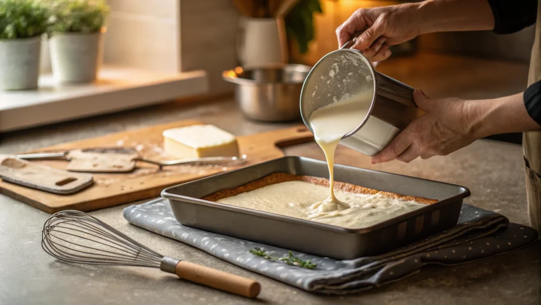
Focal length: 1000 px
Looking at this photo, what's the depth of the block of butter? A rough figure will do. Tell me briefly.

Estimated at 1.4 m.

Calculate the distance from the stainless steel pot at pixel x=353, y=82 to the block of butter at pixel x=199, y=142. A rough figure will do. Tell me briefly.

roughly 0.4 m

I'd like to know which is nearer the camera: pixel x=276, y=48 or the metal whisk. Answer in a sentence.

The metal whisk is closest.

